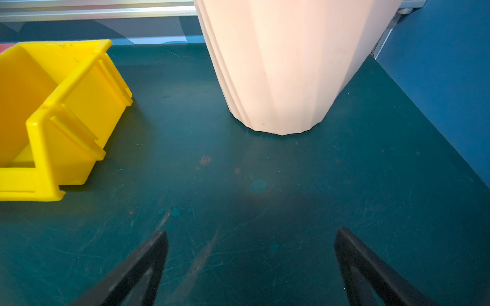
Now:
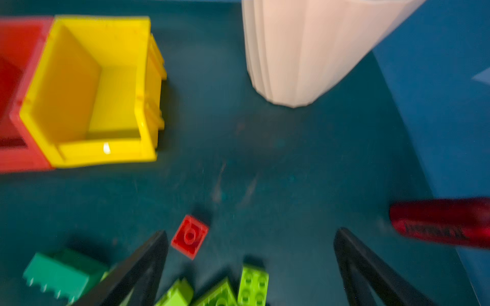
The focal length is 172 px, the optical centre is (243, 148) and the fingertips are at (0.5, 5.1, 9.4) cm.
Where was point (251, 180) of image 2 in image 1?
[203, 246]
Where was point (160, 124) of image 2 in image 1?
[94, 153]
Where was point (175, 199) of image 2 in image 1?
[73, 271]
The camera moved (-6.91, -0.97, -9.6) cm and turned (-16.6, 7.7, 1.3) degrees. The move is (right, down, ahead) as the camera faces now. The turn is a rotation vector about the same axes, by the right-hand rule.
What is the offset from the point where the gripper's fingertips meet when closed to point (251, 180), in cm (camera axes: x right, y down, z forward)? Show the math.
Same point in image 1: (203, 246)
Lens distortion: small
With the camera's turn undone = (203, 246) rotated by (16.6, -7.7, -1.3) degrees = (185, 191)
Disparity in x = 185 - 251 = -66 px
Pixels from centre = 185 - 243 = -58 px
Depth = (focal length * move right - pixels from centre * move ahead) / disparity = (172 * (-6.91) - (-58) * (-9.6)) / (-66) = (-1188.52 - 556.8) / (-66) = -1745.32 / (-66) = 26.4 cm
Right of the camera ~ 1.3 cm
Down from the camera ~ 4.7 cm
Offset = (right, down, depth) - fingertips = (1.3, 4.7, 26.4) - (0.5, 5.1, 9.4) = (0.8, -0.4, 17.0) cm
Would closing now pinch that exact spot? no
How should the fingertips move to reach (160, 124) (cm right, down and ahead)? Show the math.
Same point in image 1: (94, 153)
Lens distortion: small
With the camera's turn undone = (94, 153) rotated by (16.6, -7.7, -1.3) degrees = (41, 103)
Disparity in x = 41 - 160 = -119 px
Pixels from centre = 41 - 243 = -202 px
Depth = (focal length * move right - pixels from centre * move ahead) / disparity = (172 * (-6.91) - (-202) * (-9.6)) / (-119) = (-1188.52 - 1939.2) / (-119) = -3127.72 / (-119) = 26.3 cm
Right of the camera ~ -12.7 cm
Down from the camera ~ -3.3 cm
Offset = (right, down, depth) - fingertips = (-12.7, -3.3, 26.3) - (0.5, 5.1, 9.4) = (-13.2, -8.4, 16.9) cm
Would closing now pinch that exact spot? no
